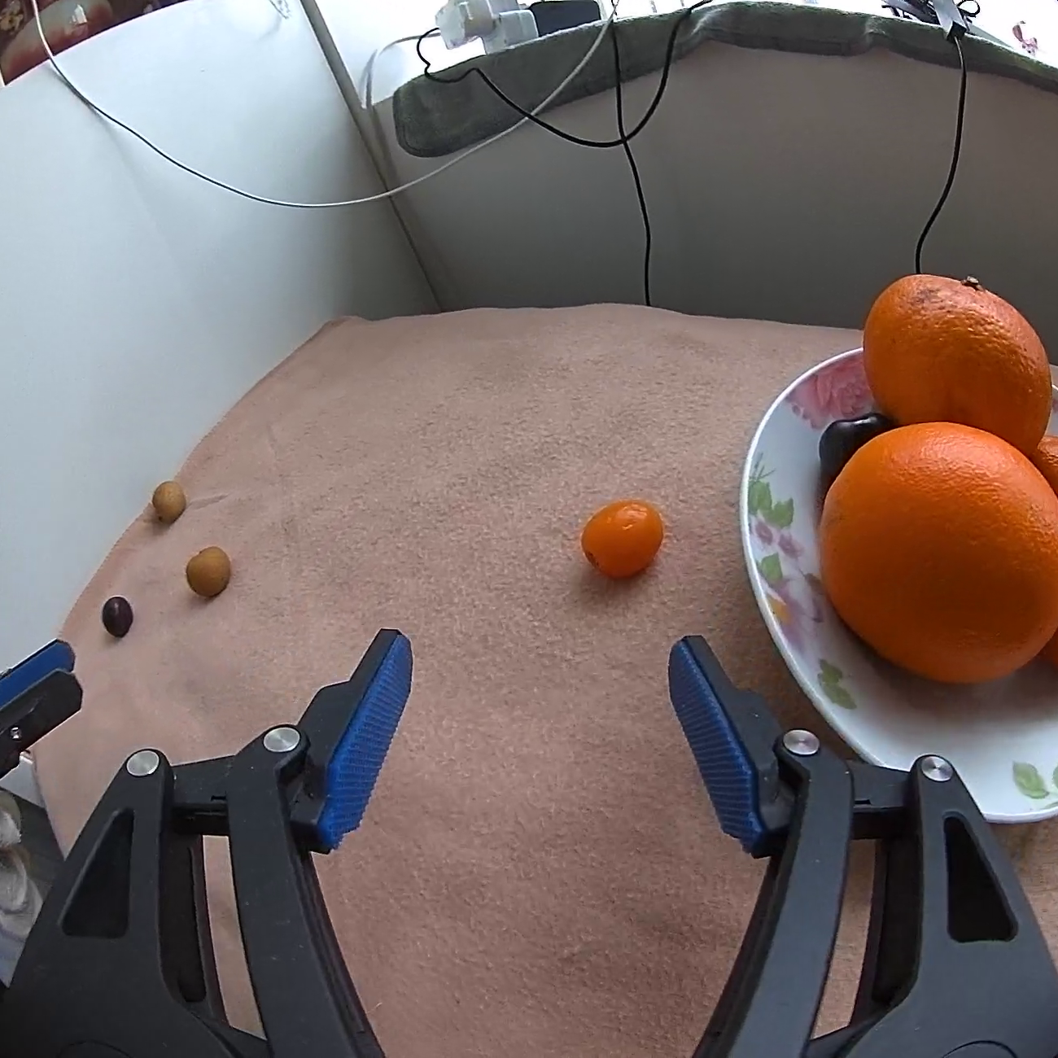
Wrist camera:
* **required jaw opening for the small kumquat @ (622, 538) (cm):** 2.9
